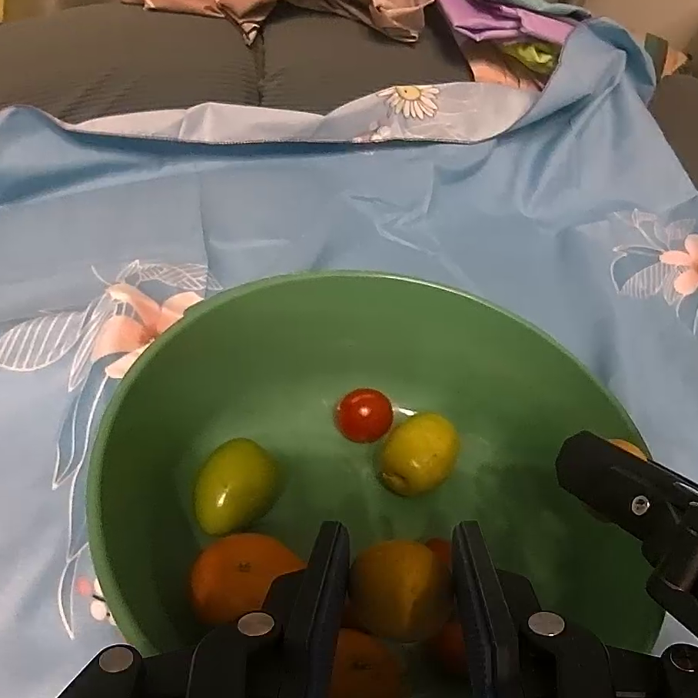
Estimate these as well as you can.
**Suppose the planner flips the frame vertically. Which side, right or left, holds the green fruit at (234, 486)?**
left

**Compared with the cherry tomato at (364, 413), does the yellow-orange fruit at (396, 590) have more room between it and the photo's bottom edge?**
no

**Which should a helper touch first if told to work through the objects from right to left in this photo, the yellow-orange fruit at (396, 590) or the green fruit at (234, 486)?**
the yellow-orange fruit

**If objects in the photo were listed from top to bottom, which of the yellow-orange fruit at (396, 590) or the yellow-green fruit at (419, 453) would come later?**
the yellow-orange fruit

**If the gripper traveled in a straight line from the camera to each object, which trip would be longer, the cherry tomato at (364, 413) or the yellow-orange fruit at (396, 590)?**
the cherry tomato

